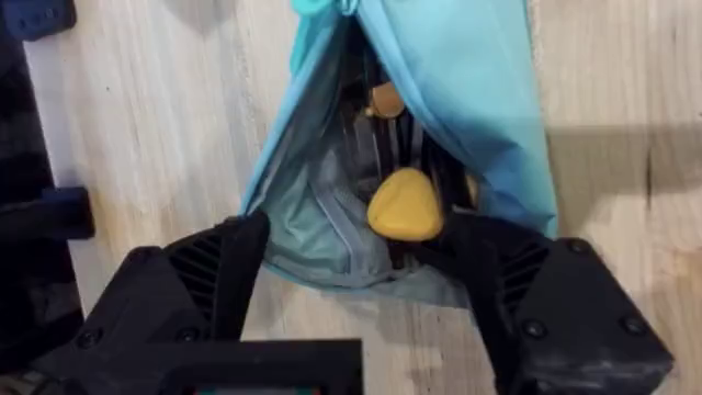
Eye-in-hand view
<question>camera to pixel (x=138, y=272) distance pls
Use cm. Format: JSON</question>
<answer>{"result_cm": 13.4}</answer>
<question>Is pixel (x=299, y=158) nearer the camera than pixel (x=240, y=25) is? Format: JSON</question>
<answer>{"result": true}</answer>
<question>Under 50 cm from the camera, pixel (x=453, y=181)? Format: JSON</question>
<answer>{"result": true}</answer>
